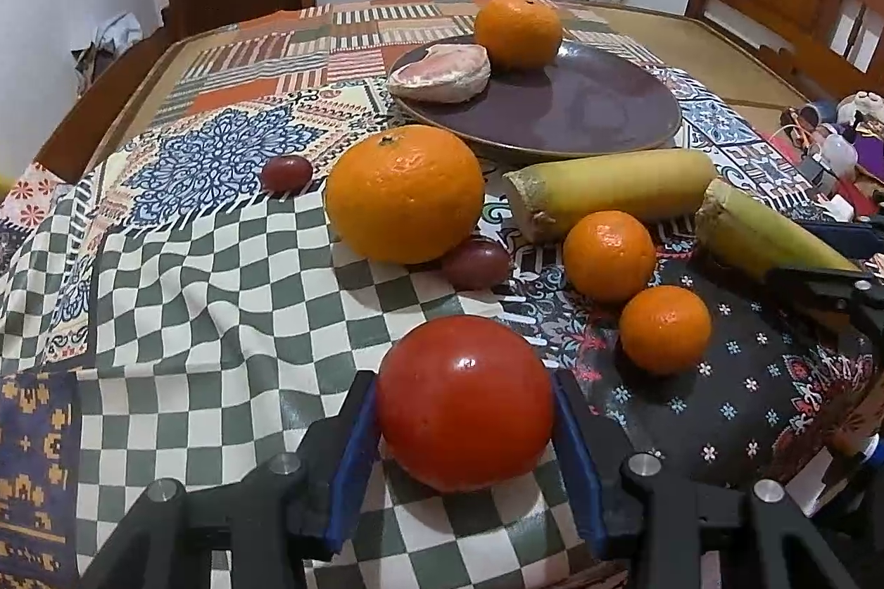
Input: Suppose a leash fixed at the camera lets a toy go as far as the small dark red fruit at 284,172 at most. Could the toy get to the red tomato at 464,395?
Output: yes
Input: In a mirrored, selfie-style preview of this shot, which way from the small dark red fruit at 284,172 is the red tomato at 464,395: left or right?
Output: left
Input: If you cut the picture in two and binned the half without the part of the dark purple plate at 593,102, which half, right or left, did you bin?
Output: left
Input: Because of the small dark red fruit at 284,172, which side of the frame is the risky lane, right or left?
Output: left
